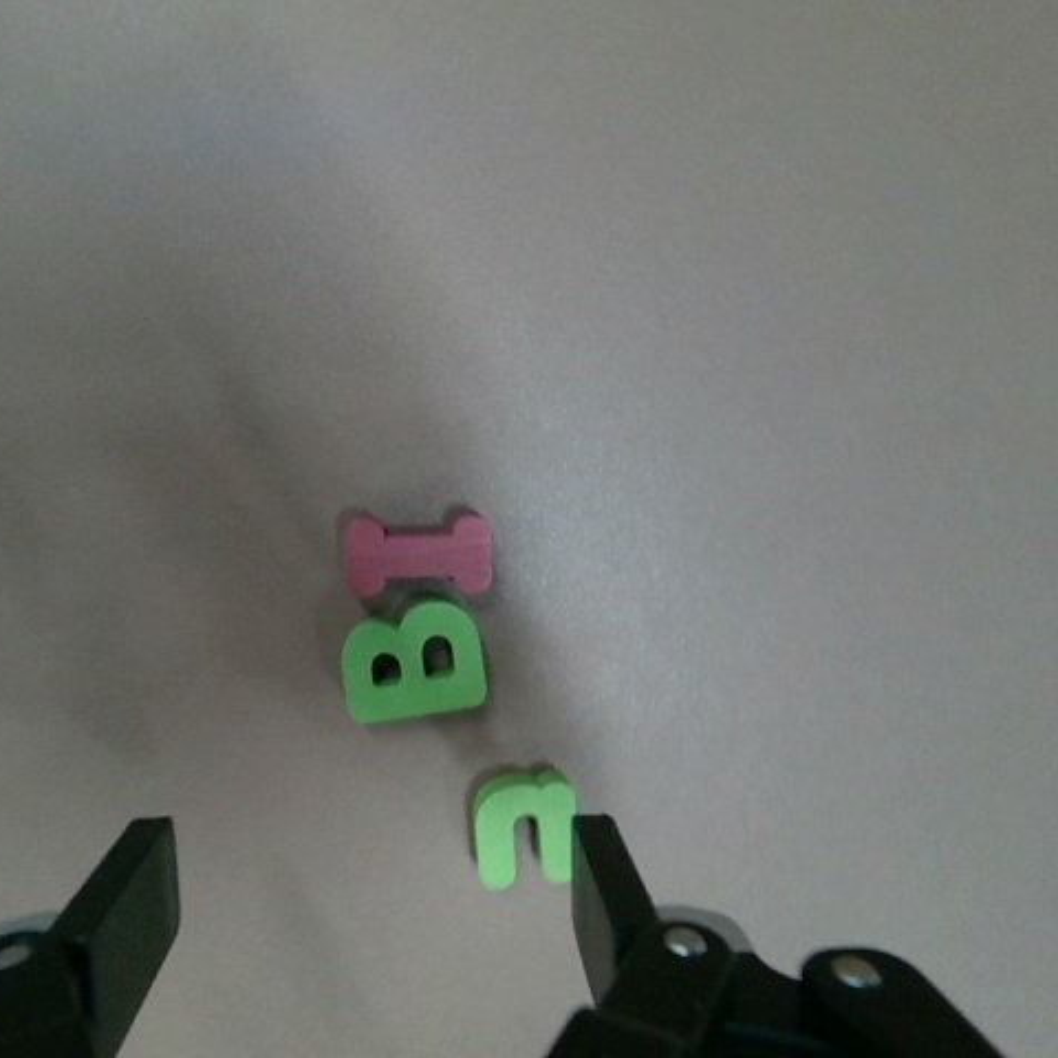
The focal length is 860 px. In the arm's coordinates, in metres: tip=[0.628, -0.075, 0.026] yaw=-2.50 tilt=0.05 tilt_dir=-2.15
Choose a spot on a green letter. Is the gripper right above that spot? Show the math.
Green letter: at (417, 666)
Going straight down, the gripper lands at: (375, 779)
Error right in the image ≈ 0.010 m
Error up in the image ≈ 0.028 m
Image right, in the arm's axes = (cos(yaw), sin(yaw)) = (cos(-2.50), sin(-2.50)) = (-0.801, -0.598)
Image up, in the arm's axes = (-sin(yaw), cos(yaw)) = (0.598, -0.801)
Move = error right * image right + error up * image up = 0.010 * (-0.801, -0.598) + 0.028 * (0.598, -0.801) = (0.009, -0.028) m
Goal = tip + move = (0.628, -0.075) + (0.009, -0.028) = (0.637, -0.103) m
Length of the move = sqrt(0.009^2 + (-0.028)^2) = 0.029 m
Lined up (within 0.02 m)? 0.029 >= 0.02, so no
